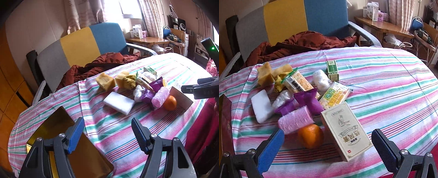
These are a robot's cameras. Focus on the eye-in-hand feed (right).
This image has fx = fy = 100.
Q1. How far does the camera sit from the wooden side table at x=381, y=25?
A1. The range from the camera to the wooden side table at x=381, y=25 is 80.3 centimeters.

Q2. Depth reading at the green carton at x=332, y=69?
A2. The green carton at x=332, y=69 lies at roughly 31.6 centimeters from the camera.

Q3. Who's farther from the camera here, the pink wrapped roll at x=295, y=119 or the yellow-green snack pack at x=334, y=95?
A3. Seen from the camera, of the pink wrapped roll at x=295, y=119 and the yellow-green snack pack at x=334, y=95 the further one is the yellow-green snack pack.

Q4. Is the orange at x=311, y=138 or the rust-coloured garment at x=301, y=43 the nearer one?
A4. Measured from the camera, the closer of the orange at x=311, y=138 and the rust-coloured garment at x=301, y=43 is the orange.

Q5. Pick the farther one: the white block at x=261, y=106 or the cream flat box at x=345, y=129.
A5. Between the white block at x=261, y=106 and the cream flat box at x=345, y=129, the more distant from the lens is the white block.

